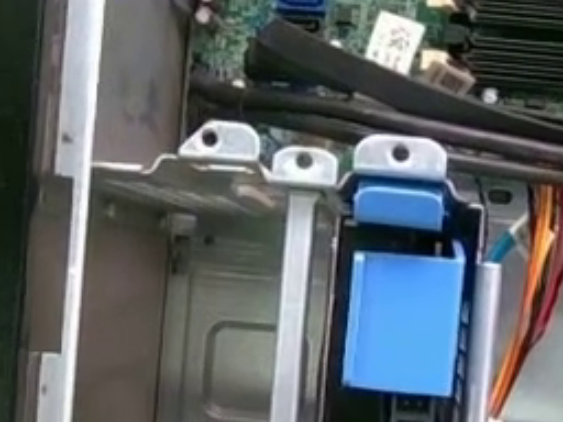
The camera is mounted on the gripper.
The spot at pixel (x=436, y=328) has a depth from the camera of 6.5 in.
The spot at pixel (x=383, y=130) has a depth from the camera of 9.5 in.
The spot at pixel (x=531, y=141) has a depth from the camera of 9.2 in.
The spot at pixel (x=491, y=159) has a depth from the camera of 9.2 in.
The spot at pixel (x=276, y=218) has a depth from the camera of 12.8 in.
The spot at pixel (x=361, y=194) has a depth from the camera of 6.4 in.
